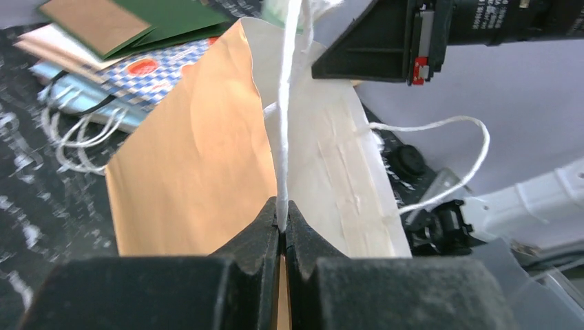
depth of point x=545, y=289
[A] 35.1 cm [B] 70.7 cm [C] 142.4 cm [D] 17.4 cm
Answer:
[B] 70.7 cm
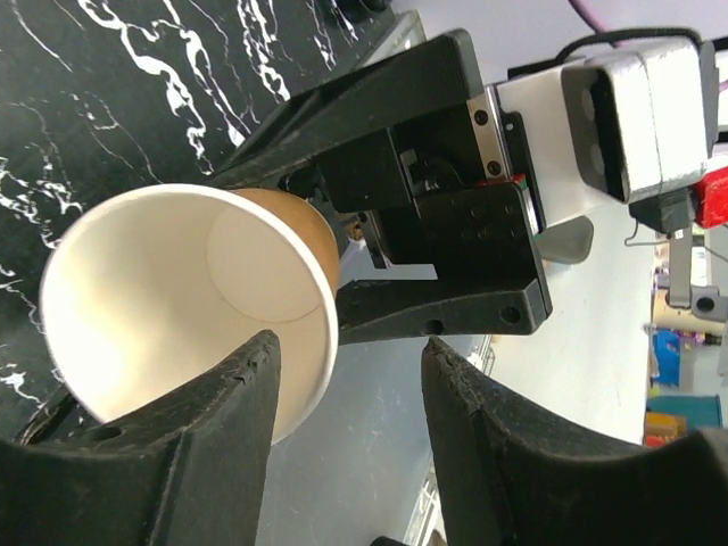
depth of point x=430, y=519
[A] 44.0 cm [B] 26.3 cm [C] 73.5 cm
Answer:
[C] 73.5 cm
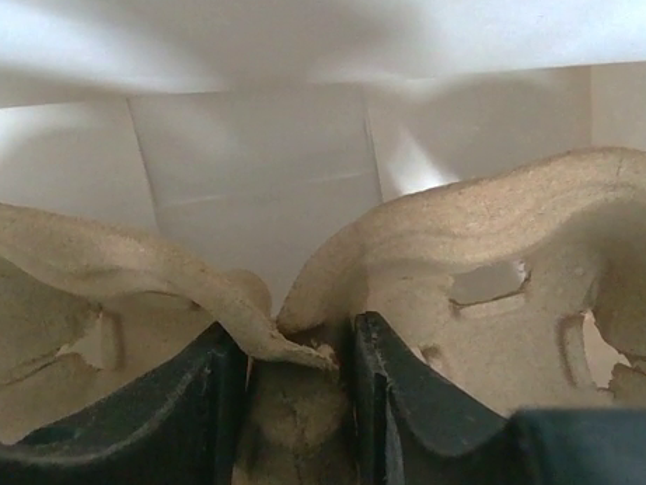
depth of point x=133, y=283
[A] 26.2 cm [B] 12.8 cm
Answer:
[B] 12.8 cm
